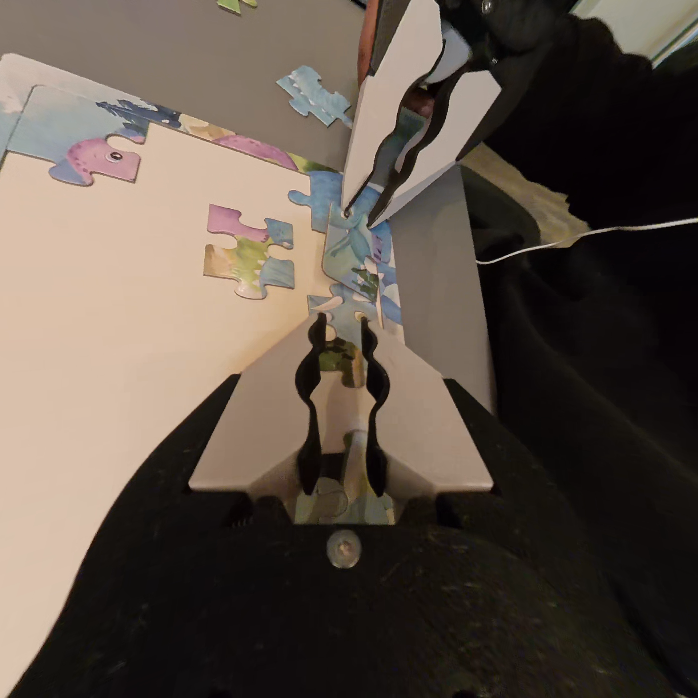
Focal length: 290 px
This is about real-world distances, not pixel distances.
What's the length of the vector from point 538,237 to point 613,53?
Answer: ~22 cm
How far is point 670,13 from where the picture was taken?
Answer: ~185 cm
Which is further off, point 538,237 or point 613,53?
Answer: point 538,237
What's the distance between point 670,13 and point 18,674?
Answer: ~355 cm
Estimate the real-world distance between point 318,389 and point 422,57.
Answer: ~18 cm
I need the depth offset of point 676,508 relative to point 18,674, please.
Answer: ~5 cm
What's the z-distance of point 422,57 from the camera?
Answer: ~15 cm
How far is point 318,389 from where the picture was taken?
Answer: ~16 cm
